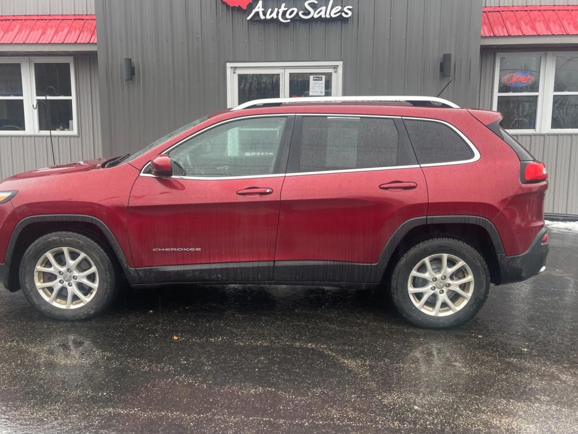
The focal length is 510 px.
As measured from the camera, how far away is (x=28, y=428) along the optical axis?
2767 millimetres

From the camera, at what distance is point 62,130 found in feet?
33.9

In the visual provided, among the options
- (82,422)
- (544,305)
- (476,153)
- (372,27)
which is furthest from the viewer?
(372,27)

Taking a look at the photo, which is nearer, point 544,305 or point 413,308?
point 413,308

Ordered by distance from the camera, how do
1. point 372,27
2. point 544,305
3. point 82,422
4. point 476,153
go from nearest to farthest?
point 82,422 < point 476,153 < point 544,305 < point 372,27

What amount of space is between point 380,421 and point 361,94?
650 centimetres

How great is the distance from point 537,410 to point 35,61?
10.4 m

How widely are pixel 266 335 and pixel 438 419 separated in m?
1.52

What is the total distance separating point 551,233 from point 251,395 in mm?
6954

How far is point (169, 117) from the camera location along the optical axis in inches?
336

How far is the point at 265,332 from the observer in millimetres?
4123

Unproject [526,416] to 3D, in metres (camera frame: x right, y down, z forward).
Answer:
(1.37, 1.14, 3.00)

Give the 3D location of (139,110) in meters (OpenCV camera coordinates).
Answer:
(-2.51, -1.79, 8.49)

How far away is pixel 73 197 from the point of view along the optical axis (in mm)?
4000

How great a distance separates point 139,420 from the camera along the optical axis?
9.42 feet

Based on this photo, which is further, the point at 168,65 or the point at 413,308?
the point at 168,65

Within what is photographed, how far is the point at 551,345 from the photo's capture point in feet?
13.2

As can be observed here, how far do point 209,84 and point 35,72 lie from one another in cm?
414

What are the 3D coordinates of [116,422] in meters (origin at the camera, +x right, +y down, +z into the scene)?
(-0.96, 1.15, 2.84)

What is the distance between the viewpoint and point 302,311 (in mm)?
4647

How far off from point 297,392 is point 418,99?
2.55 metres

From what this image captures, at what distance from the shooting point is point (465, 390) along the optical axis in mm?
3274
